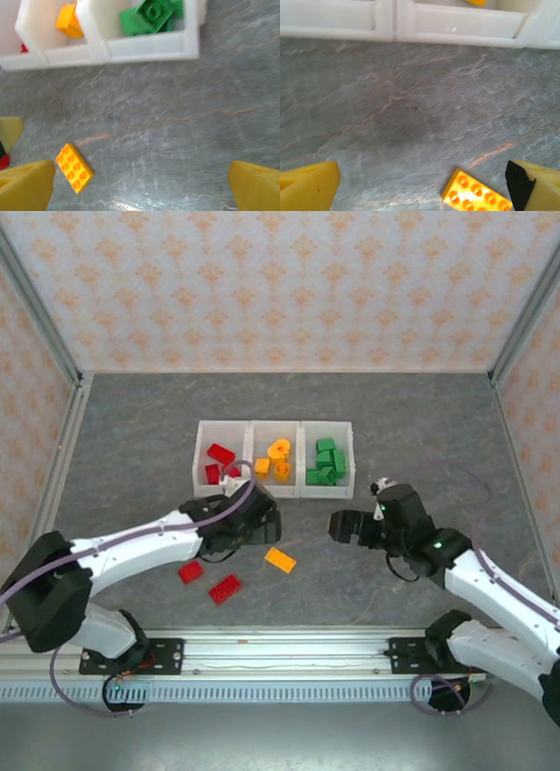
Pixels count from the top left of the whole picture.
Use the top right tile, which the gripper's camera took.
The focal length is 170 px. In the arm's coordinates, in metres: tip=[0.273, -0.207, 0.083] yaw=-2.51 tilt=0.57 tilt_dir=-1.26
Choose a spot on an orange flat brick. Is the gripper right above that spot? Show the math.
Orange flat brick: at (477, 196)
Spot straight below the gripper: (405, 149)
Offset right in the picture ≈ 0.064 m
Offset up in the picture ≈ -0.043 m
Picture right, in the arm's axes = (cos(yaw), sin(yaw)) = (cos(-2.51), sin(-2.51)) = (-0.807, -0.590)
Picture up, in the arm's axes = (-sin(yaw), cos(yaw)) = (0.590, -0.807)
Move = offset right × picture right + offset up × picture up = 0.064 × (-0.807, -0.590) + (-0.043) × (0.590, -0.807) = (-0.077, -0.003) m
New position = tip + move = (0.273, -0.207) + (-0.077, -0.003) = (0.196, -0.210) m
Length of the move = √((-0.077)² + (-0.003)²) = 0.077 m
Lined up (within 0.02 m)? 0.077 ≥ 0.02, so no
